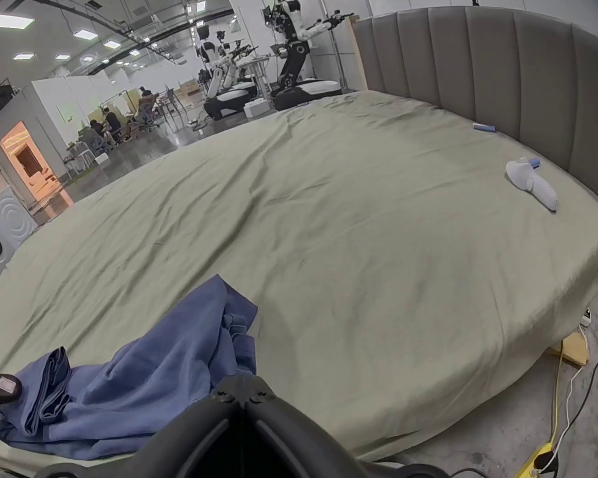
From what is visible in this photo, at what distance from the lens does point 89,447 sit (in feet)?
0.478

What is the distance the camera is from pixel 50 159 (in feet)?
15.435

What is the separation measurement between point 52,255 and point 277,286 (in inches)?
30.29

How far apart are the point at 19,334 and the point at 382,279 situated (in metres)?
0.701

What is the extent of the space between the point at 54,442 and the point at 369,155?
72.2 centimetres

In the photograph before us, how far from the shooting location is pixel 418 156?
506 mm

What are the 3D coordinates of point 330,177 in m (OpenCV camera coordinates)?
(0.063, -0.119, 0.498)

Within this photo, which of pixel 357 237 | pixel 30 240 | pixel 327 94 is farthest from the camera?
pixel 327 94

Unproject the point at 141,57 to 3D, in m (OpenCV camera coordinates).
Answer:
(-4.027, -5.399, 5.354)

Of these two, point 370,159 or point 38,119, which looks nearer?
point 370,159

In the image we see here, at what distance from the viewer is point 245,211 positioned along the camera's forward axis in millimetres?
453

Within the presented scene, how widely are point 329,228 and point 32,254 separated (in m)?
1.100

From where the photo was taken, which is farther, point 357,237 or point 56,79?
point 56,79

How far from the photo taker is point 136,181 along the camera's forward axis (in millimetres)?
822

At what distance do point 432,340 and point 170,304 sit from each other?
31.6 centimetres

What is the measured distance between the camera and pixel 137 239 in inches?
18.55

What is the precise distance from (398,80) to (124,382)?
3.933 ft

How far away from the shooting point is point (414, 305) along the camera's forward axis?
10.12 inches

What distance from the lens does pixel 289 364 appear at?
22.9 centimetres

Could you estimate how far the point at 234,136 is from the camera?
3.046 ft

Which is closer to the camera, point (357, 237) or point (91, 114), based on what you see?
point (357, 237)

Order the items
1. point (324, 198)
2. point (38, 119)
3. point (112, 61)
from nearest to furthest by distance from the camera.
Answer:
point (324, 198) < point (38, 119) < point (112, 61)

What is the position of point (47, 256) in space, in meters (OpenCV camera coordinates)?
(-0.798, 0.031, 0.563)
